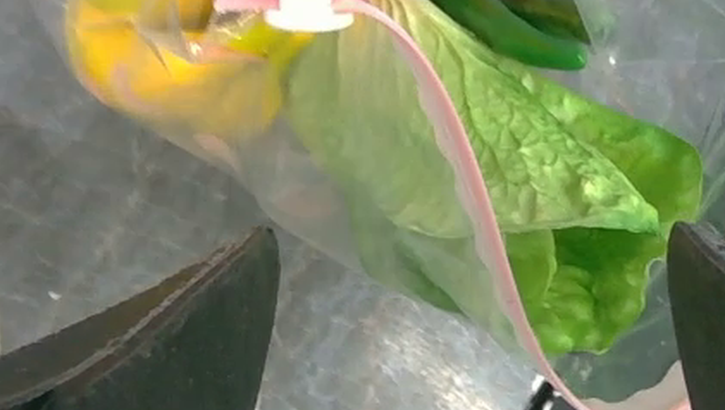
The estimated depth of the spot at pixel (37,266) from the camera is 0.367 meters.
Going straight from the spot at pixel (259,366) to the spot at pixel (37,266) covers 0.259 meters.
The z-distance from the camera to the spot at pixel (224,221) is 0.388 meters.
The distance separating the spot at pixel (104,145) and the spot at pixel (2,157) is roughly 0.043 meters.
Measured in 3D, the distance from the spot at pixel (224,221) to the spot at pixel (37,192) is 0.085 meters.
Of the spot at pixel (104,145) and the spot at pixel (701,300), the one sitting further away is the spot at pixel (104,145).
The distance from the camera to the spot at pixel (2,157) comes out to 0.376 meters.
